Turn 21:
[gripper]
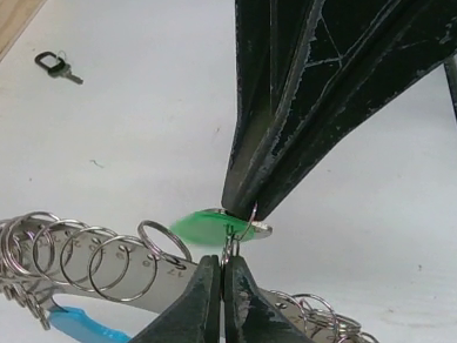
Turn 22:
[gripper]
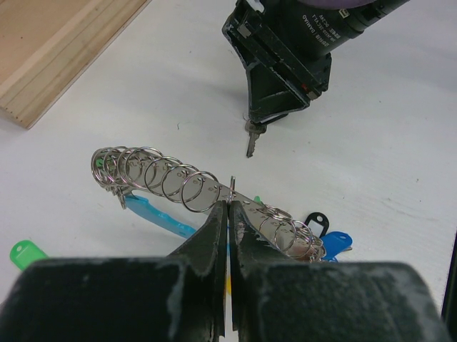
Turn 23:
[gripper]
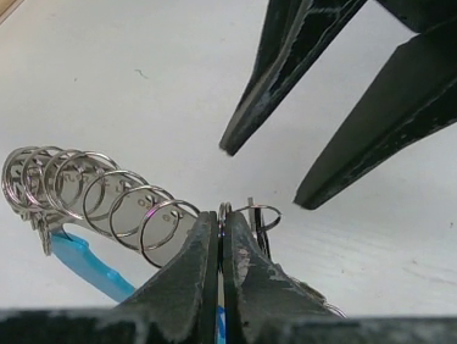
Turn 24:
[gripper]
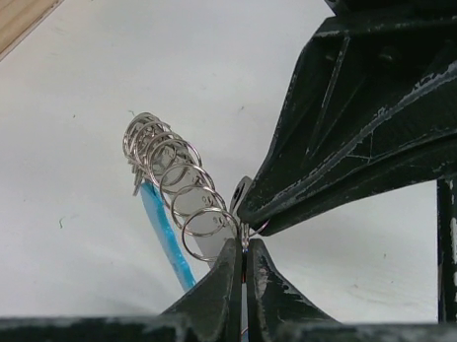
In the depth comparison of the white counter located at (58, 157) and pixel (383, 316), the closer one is pixel (383, 316).
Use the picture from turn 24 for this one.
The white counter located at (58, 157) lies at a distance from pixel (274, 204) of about 27.9 cm.
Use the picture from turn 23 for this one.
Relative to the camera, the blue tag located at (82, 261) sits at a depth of 20.3 cm.
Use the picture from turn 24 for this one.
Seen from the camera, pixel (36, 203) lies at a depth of 32.7 cm.
